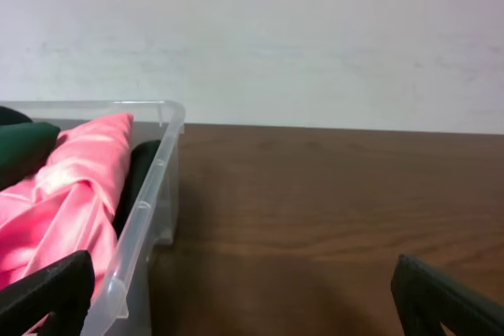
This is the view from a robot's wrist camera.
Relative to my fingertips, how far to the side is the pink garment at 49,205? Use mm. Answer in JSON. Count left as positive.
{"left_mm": 116}
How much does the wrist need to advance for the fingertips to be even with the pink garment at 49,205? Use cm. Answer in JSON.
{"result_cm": 8.2}
